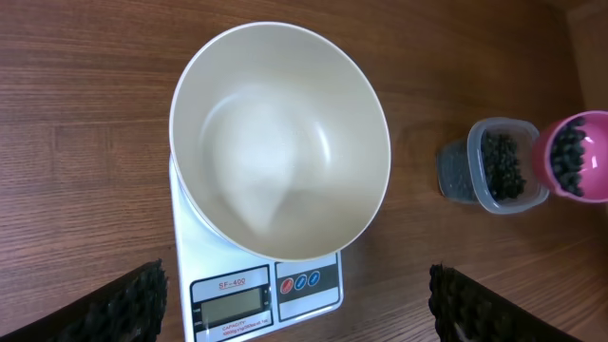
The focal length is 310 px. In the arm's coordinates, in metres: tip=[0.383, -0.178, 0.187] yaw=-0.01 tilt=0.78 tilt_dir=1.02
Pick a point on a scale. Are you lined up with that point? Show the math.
Scale: at (313, 286)
Going straight down, the gripper lands at: (204, 249)
Offset right in the picture ≈ 0.105 m
Offset up in the picture ≈ -0.037 m
Picture right, in the arm's axes = (cos(yaw), sin(yaw)) = (cos(-0.01), sin(-0.01)) = (1.000, -0.010)
Picture up, in the arm's axes = (-sin(yaw), cos(yaw)) = (0.010, 1.000)
Move = offset right * picture right + offset up * picture up = 0.105 * (1.000, -0.010) + (-0.037) * (0.010, 1.000) = (0.105, -0.038) m
Goal = tip + move = (0.383, -0.178) + (0.105, -0.038) = (0.488, -0.216) m
Distance to move = sqrt(0.105^2 + (-0.038)^2) = 0.112 m
Lined up (within 0.02 m)? 0.112 >= 0.02, so no
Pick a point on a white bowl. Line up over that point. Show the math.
White bowl: at (286, 142)
Going straight down, the gripper lands at: (204, 249)
Offset right in the picture ≈ 0.061 m
Offset up in the picture ≈ 0.093 m
Picture right, in the arm's axes = (cos(yaw), sin(yaw)) = (cos(-0.01), sin(-0.01)) = (1.000, -0.010)
Picture up, in the arm's axes = (-sin(yaw), cos(yaw)) = (0.010, 1.000)
Move = offset right * picture right + offset up * picture up = 0.061 * (1.000, -0.010) + 0.093 * (0.010, 1.000) = (0.062, 0.092) m
Goal = tip + move = (0.383, -0.178) + (0.062, 0.092) = (0.445, -0.086) m
Distance to move = sqrt(0.062^2 + 0.092^2) = 0.111 m
Lined up to begin with (within 0.02 m)? 0.111 >= 0.02, so no
